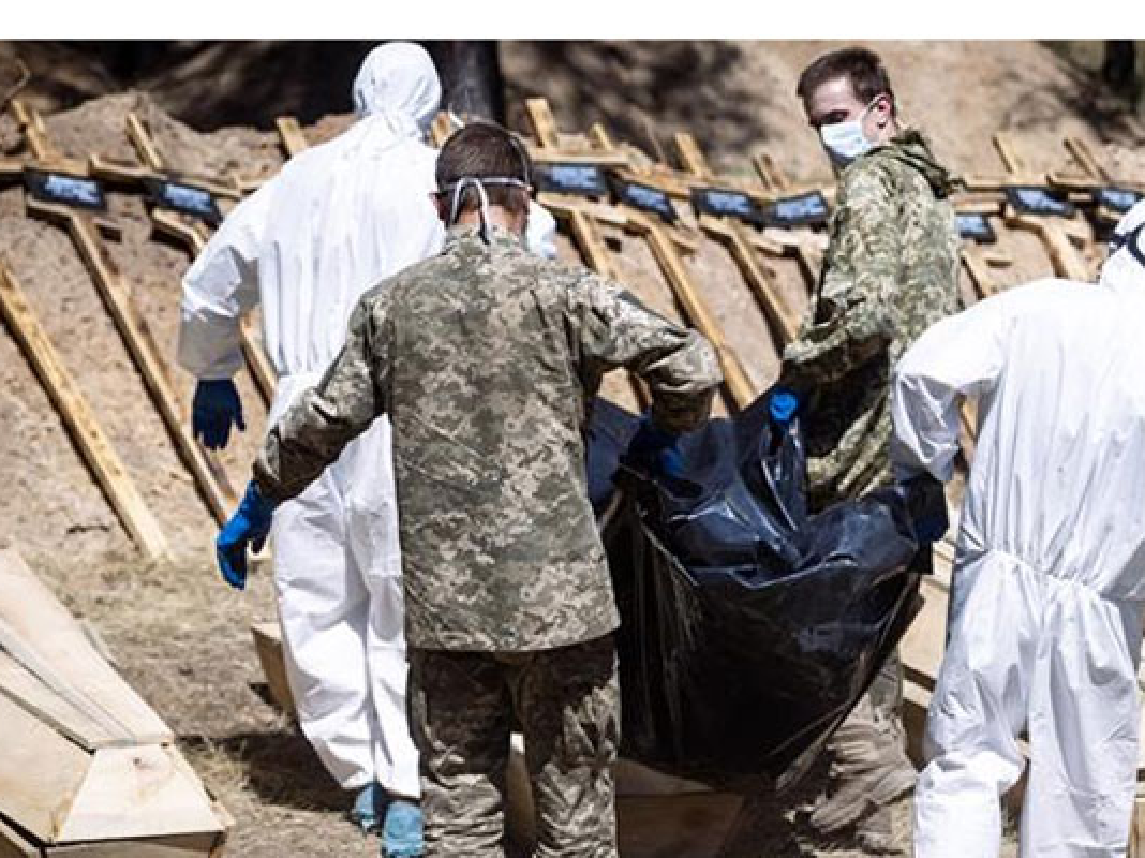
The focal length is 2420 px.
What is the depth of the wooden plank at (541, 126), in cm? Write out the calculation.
Edges: (534, 97), (550, 150)
Physical size ≈ 24.0 cm
Size in pixels = sqrt((550 - 534)^2 + (150 - 97)^2) = 55 px
Depth = focal length * physical size / size in pixels = 2420 * 24.0 / 55 = 1056.0 cm
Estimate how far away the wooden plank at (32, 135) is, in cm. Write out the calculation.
Edges: (16, 97), (51, 165)
Physical size ≈ 30.9 cm
Size in pixels = sqrt((51 - 16)^2 + (165 - 97)^2) = 76 px
Depth = focal length * physical size / size in pixels = 2420 * 30.9 / 76 = 983.9 cm
